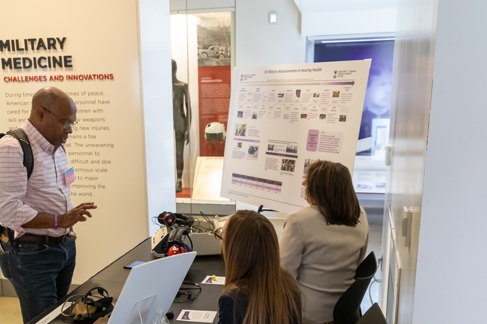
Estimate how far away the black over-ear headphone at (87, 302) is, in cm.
249.8
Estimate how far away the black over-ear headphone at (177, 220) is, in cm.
383.4
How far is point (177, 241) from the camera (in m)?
3.414
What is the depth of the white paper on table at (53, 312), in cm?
256.1
